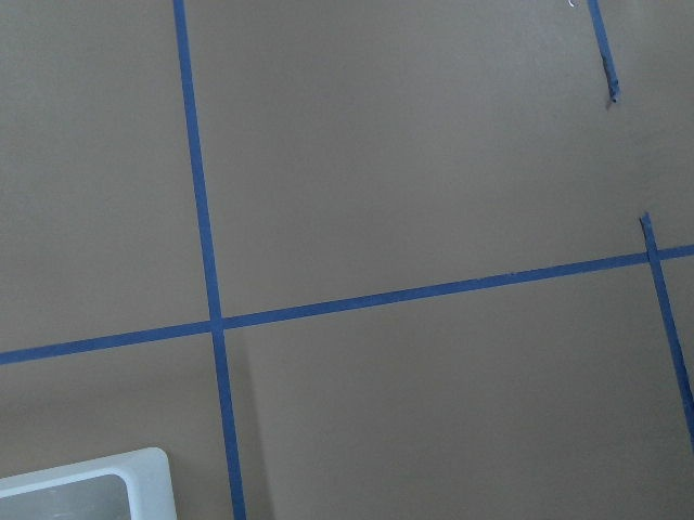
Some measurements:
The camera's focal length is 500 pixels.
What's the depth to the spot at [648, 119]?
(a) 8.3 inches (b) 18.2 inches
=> b
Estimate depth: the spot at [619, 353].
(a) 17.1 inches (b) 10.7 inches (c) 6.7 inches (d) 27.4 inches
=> a
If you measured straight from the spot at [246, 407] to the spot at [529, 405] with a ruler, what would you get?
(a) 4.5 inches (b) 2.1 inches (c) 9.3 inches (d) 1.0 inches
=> c
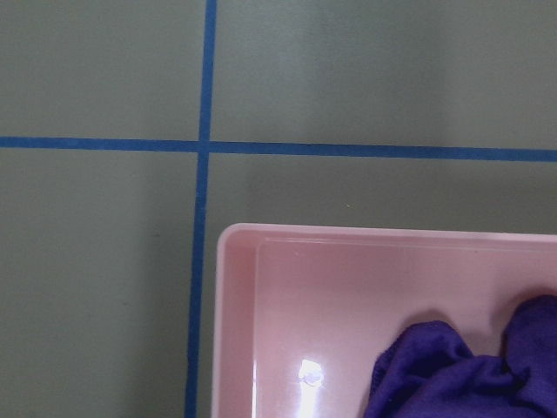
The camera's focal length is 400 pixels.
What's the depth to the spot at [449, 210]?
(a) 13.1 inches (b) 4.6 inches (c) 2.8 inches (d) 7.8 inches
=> a
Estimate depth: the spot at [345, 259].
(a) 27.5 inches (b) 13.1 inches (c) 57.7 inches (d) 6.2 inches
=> b
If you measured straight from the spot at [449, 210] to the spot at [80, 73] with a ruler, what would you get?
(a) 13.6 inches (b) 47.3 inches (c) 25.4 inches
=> a
